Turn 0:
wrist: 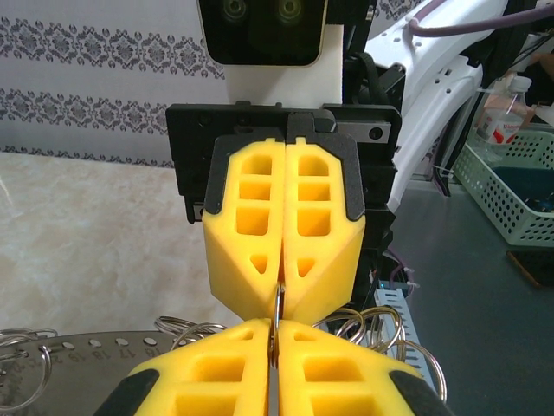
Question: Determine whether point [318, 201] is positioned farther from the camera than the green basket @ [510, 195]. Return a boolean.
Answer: False

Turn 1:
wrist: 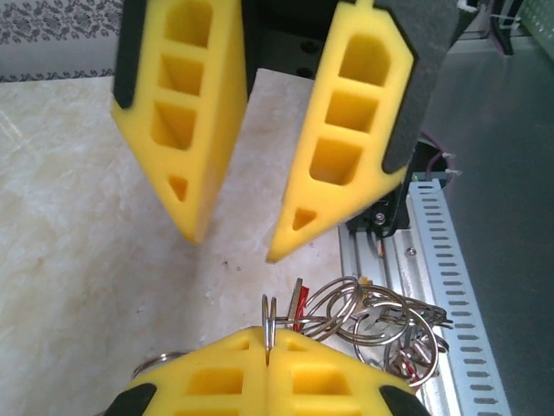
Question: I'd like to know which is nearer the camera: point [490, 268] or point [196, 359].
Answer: point [196, 359]

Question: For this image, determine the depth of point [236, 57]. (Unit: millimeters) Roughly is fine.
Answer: 94

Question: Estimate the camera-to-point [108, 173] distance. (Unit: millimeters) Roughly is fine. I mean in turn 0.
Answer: 671

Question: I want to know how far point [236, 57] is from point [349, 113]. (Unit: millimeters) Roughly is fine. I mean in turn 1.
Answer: 33

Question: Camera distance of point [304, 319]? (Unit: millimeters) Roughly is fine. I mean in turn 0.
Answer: 97

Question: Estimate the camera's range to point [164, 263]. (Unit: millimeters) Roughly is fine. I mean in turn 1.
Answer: 410

